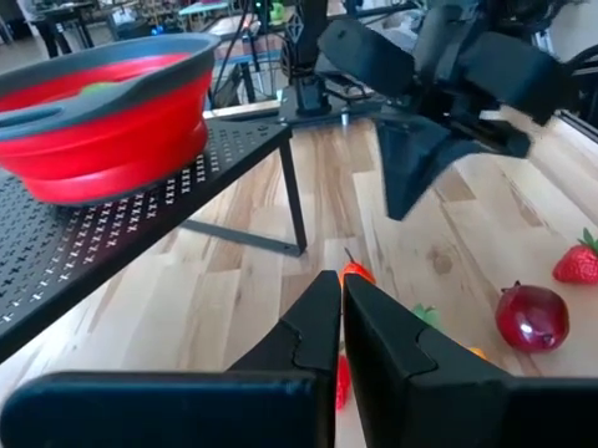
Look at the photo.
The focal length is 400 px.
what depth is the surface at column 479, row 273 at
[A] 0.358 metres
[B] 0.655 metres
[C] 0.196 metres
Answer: A
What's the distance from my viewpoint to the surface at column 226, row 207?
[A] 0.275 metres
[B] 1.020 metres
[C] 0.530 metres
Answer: C
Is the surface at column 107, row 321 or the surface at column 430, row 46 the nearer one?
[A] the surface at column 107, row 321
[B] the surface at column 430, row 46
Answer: B
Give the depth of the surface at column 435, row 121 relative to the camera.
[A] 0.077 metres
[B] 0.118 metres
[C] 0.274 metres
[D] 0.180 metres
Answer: C
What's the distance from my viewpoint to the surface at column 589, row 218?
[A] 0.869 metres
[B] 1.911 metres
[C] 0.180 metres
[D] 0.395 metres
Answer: D
